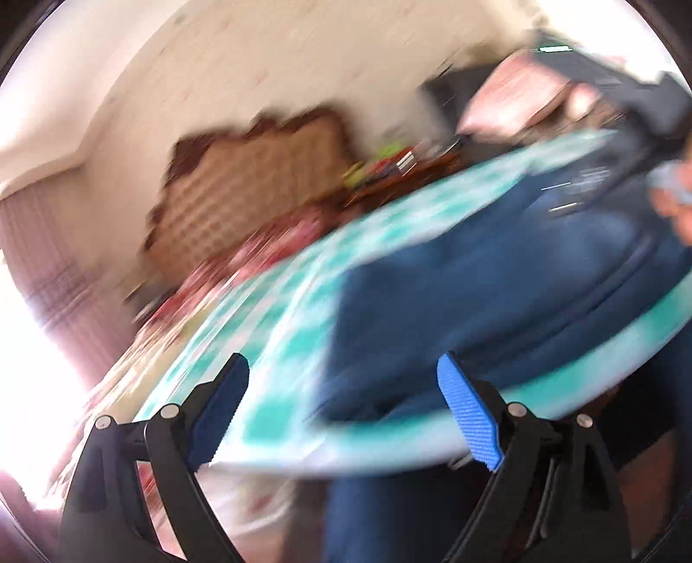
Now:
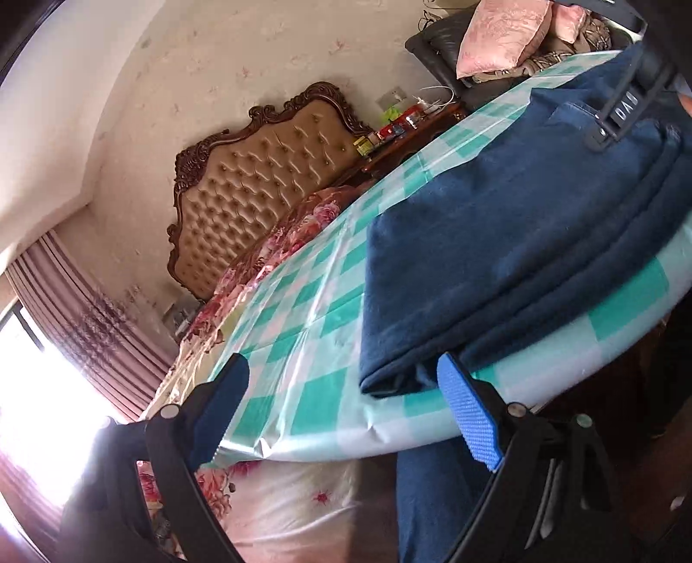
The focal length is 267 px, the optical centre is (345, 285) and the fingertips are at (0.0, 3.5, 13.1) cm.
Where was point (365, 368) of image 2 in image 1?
[321, 398]
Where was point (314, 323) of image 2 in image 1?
[275, 349]
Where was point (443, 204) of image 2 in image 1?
[416, 267]
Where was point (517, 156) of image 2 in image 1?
[492, 237]
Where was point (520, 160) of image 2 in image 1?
[493, 242]
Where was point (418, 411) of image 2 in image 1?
[361, 443]
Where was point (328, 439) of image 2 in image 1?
[276, 454]
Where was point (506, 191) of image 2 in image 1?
[472, 269]
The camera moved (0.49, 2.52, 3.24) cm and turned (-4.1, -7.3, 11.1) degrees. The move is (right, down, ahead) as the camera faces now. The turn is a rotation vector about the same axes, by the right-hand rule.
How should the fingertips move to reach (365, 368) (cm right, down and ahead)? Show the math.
Match in image 1: (321, 398)
Lens distortion: too large to triangulate
Estimated depth ≈ 15.3 cm
Right of the camera ≈ 1.2 cm
Down from the camera ≈ 4.9 cm
From the fingertips = (right, down, depth) - fingertips = (1.2, 4.9, 15.3) - (0.0, 3.5, 13.1) = (1.2, 1.4, 2.2) cm
Between the fingers? no
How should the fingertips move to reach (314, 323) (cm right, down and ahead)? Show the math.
Match in image 1: (275, 349)
Lens distortion: too large to triangulate
Estimated depth ≈ 33.2 cm
Right of the camera = (x - centre x) · depth / focal length = (314 - 345) · 33.2 / 267 = -3.9 cm
Down from the camera = (y - centre y) · depth / focal length = (323 - 285) · 33.2 / 267 = 4.7 cm
From the fingertips = (right, down, depth) - fingertips = (-3.9, 4.7, 33.2) - (0.0, 3.5, 13.1) = (-3.9, 1.2, 20.1) cm
Between the fingers? no
